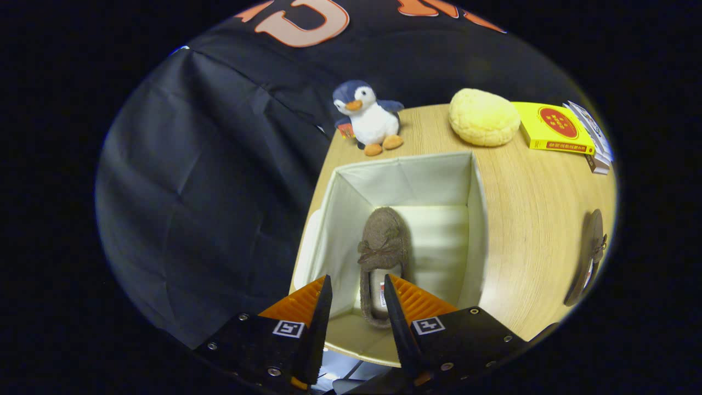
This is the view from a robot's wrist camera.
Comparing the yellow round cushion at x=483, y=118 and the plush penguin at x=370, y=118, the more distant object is the plush penguin.
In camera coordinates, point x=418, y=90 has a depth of 18.5 inches.
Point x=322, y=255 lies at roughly 8.8 inches from the camera.
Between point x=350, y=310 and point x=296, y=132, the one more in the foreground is point x=350, y=310.
